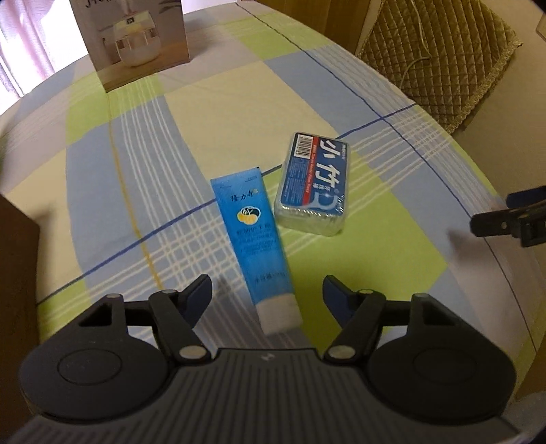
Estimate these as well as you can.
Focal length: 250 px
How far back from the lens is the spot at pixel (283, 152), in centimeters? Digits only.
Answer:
24.6
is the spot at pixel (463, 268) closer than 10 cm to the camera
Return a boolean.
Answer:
False
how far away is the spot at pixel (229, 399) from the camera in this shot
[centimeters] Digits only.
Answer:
4.4
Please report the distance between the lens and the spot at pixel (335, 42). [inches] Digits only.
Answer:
28.6
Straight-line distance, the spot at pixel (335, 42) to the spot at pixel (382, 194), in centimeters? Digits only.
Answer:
78.7
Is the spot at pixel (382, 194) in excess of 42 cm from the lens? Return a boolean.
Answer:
False
